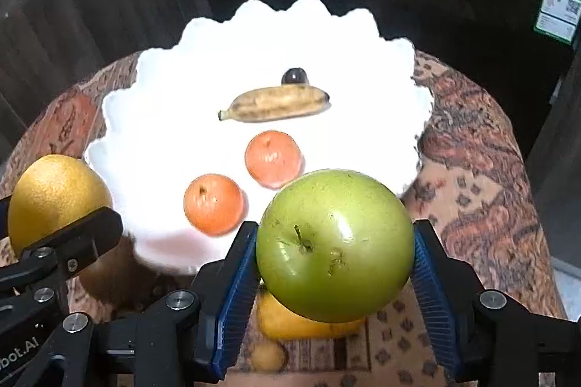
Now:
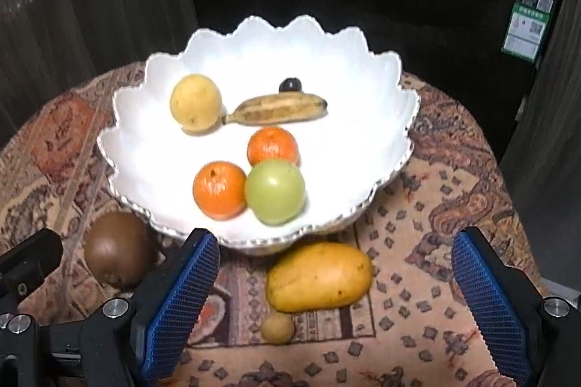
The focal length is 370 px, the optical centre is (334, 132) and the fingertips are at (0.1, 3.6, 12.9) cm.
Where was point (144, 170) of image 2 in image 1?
[134, 185]
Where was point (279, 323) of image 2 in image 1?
[270, 350]
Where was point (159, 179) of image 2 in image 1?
[149, 193]
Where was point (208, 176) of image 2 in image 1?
[197, 193]
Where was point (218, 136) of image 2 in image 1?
[216, 135]
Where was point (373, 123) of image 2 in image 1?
[381, 119]
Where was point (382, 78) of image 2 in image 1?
[392, 68]
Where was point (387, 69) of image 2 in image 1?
[398, 57]
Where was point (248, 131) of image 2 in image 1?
[247, 131]
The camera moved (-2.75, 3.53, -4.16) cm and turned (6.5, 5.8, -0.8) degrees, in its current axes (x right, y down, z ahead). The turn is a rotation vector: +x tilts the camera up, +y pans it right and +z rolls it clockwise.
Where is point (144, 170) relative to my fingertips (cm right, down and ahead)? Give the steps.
In image 1: (134, 185)
Lens distortion: large, but it has little effect on this depth
Corrected for the turn = (134, 185) rotated by (-6.5, -5.8, 0.8) degrees = (76, 230)
Disparity in x = 76 - 144 = -68 px
Pixels from centre = 76 - 334 = -258 px
Depth = (focal length * move right - pixels from centre * move ahead) / disparity = (370 * (-2.75) - (-258) * (-4.16)) / (-68) = (-1017.5 - 1073.28) / (-68) = -2090.78 / (-68) = 30.7 cm
Right of the camera: about -17.4 cm
Down from the camera: about 3.5 cm
Offset = (right, down, depth) - fingertips = (-17.4, 3.5, 30.7) - (0.1, 3.6, 12.9) = (-17.5, -0.1, 17.8) cm
Between the fingers? no
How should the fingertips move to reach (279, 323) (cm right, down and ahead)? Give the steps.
In image 1: (270, 350)
Lens distortion: too large to triangulate
Estimated depth: about 22.3 cm
Right of the camera: about -3.7 cm
Down from the camera: about 12.8 cm
Offset = (right, down, depth) - fingertips = (-3.7, 12.8, 22.3) - (0.1, 3.6, 12.9) = (-3.8, 9.2, 9.4) cm
Between the fingers? no
